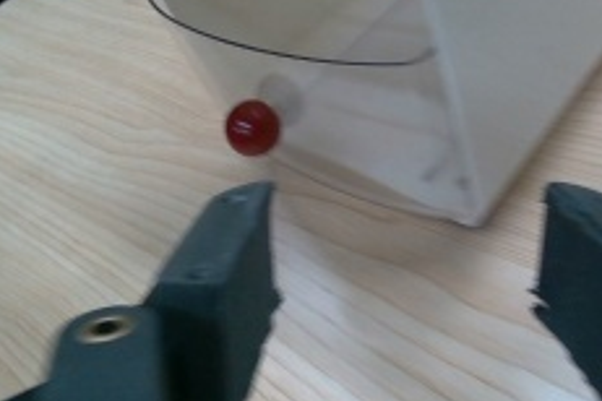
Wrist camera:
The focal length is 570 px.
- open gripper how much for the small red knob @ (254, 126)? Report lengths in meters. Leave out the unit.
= 0.017
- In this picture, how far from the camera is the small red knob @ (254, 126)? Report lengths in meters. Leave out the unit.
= 0.175
